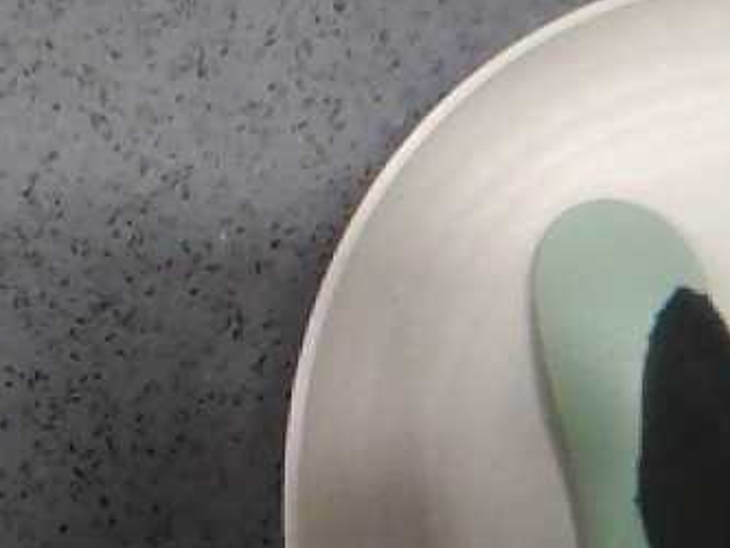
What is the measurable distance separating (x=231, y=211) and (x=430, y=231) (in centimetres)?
4.6

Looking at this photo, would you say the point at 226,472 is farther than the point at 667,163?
No

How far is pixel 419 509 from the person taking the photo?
228 mm

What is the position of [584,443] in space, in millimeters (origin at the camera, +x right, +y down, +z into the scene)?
(46, 35, 233)

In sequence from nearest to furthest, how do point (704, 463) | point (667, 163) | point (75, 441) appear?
point (704, 463), point (75, 441), point (667, 163)

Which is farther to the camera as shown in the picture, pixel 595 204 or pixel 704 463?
pixel 595 204

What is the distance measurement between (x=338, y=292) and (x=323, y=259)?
34 millimetres

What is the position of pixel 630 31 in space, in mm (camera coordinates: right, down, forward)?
(58, -53, 236)

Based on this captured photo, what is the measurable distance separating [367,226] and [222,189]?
0.05 m

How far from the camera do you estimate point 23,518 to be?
0.728 feet

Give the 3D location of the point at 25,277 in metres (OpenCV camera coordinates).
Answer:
(-0.075, 0.001, 0.235)

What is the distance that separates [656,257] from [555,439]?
4.4 centimetres

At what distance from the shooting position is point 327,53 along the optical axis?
25.6 centimetres

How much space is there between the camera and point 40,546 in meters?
0.22

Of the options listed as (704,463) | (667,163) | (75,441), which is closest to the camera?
(704,463)

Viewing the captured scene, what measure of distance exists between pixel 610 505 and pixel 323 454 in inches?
2.42

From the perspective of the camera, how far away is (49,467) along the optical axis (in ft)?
0.74

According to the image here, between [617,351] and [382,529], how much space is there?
0.06 metres

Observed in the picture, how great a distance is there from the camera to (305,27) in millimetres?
257

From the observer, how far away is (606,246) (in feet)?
0.77

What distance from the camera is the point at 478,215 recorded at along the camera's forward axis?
238 millimetres

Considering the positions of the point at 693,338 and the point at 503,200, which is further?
the point at 503,200

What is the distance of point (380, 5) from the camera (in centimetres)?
26.0
